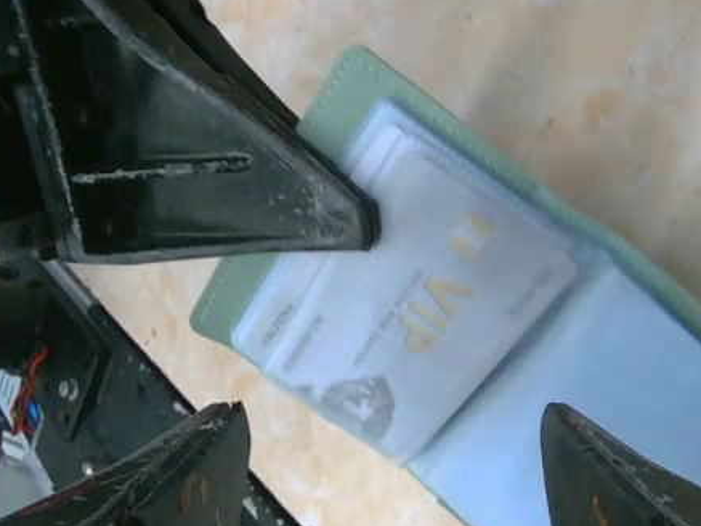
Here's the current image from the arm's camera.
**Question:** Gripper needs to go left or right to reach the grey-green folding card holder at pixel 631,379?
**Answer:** right

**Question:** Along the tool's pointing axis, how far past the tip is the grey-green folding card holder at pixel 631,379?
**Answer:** 27 millimetres

